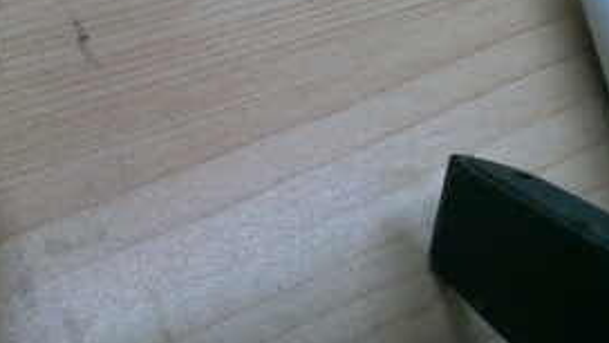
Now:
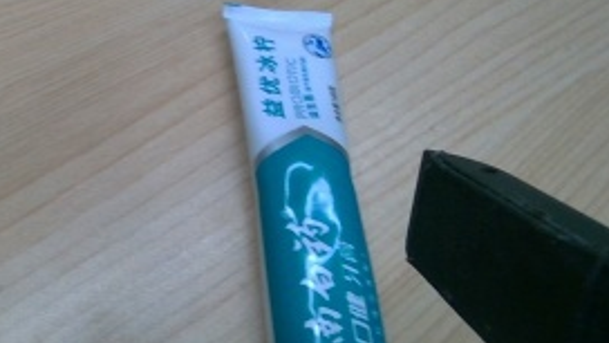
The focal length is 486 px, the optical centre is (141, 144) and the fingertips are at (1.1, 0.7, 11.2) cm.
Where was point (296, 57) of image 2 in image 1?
out of view
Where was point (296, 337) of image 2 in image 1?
out of view
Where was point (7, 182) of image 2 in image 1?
[181, 144]
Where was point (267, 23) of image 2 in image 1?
out of view
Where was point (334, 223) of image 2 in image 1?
out of view
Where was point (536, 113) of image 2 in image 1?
out of view
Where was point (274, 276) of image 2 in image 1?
out of view
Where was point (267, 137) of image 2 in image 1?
out of view
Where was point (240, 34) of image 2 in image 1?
out of view
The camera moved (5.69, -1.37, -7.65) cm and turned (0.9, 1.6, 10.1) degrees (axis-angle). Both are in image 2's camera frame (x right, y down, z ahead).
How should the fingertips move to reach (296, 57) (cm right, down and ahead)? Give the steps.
Same point in image 1: out of view, so can't triangulate
Estimated depth ≈ 18.5 cm
Right of the camera = (x - centre x) × depth / focal length = (296 - 141) × 18.5 / 486 = 5.9 cm
Down from the camera = (y - centre y) × depth / focal length = (57 - 144) × 18.5 / 486 = -3.3 cm
Offset = (right, down, depth) - fingertips = (5.9, -3.3, 18.5) - (1.1, 0.7, 11.2) = (4.8, -4.0, 7.3) cm
Between the fingers? no
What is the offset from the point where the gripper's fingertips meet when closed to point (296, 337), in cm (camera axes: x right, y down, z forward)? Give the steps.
Same point in image 1: out of view, so can't triangulate
Estimated depth ≈ 13.2 cm
Right of the camera = (x - centre x) × depth / focal length = (296 - 141) × 13.2 / 486 = 4.2 cm
Down from the camera = (y - centre y) × depth / focal length = (337 - 144) × 13.2 / 486 = 5.2 cm
Offset = (right, down, depth) - fingertips = (4.2, 5.2, 13.2) - (1.1, 0.7, 11.2) = (3.1, 4.5, 2.0) cm
Between the fingers? no
